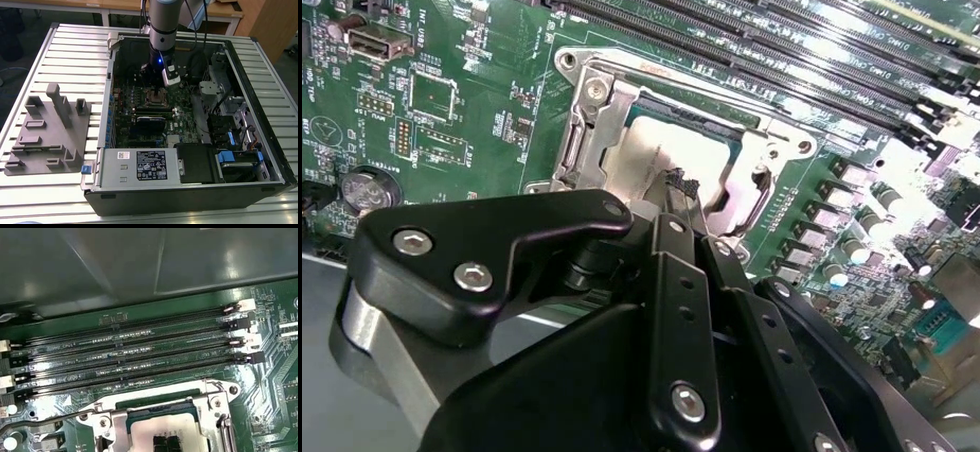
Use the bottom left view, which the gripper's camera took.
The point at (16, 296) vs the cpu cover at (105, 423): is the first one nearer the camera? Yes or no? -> Yes
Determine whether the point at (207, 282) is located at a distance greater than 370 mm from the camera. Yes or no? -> No
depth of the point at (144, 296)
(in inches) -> Close to 6.6 in.
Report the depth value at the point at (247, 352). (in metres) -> Approximately 0.167 m.
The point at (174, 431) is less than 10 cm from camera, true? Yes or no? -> No
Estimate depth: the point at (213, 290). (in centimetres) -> Close to 17.8 cm.
